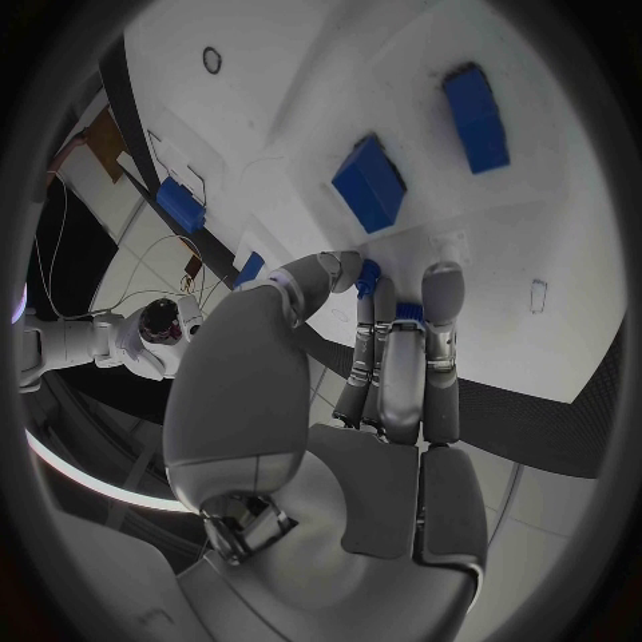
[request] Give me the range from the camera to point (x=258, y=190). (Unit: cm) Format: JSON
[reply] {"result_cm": 11.5}
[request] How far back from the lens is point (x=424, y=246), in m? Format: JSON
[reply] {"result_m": 0.082}
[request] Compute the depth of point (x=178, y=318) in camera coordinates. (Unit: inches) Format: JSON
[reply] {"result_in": 8.3}
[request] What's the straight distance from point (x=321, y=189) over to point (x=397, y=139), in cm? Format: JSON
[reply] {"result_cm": 4.4}
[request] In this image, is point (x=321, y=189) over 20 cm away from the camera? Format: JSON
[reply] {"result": false}
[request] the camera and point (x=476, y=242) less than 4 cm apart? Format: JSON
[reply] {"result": false}
